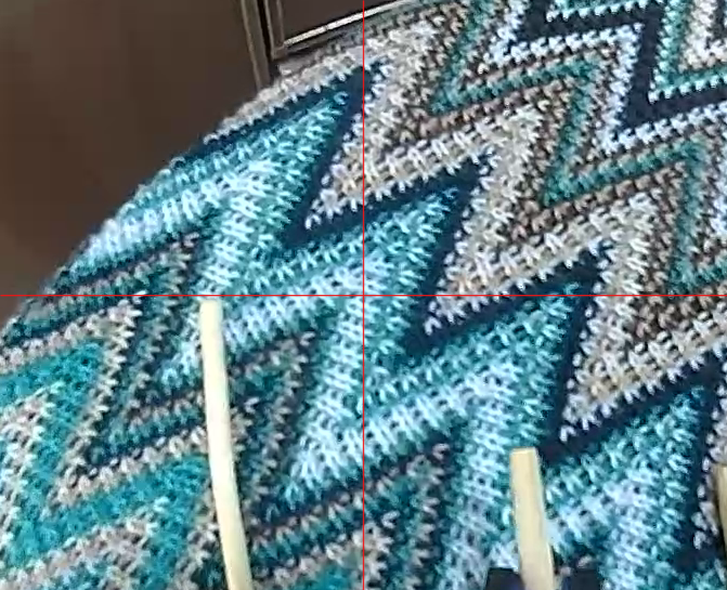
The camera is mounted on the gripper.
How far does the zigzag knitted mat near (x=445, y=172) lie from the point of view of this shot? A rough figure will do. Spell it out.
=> One hundred sixty-seven millimetres
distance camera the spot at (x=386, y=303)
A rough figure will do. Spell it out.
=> One hundred fifty-three millimetres
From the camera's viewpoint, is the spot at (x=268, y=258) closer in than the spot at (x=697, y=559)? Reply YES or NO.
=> NO
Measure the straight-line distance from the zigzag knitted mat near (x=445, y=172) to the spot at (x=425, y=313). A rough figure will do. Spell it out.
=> Thirty-nine millimetres
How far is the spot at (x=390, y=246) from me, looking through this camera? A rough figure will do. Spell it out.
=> One hundred fifty-eight millimetres
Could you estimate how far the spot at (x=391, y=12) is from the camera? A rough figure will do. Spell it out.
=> One hundred eighty-five millimetres
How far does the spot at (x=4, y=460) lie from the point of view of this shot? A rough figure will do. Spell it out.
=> One hundred forty-three millimetres
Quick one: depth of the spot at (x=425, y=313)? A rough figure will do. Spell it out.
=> One hundred fifty-two millimetres
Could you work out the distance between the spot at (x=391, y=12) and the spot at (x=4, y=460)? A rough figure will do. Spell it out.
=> One hundred fifty-seven millimetres
